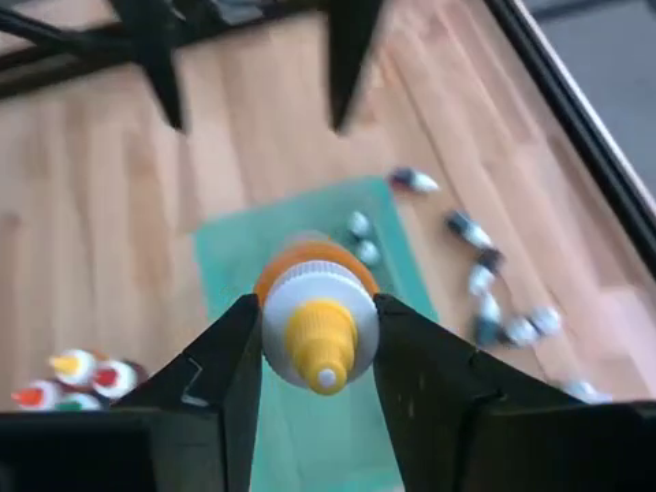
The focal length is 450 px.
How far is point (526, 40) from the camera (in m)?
0.524
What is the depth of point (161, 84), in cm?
13.7
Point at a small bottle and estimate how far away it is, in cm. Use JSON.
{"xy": [465, 227], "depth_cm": 43.7}
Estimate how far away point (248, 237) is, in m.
0.480
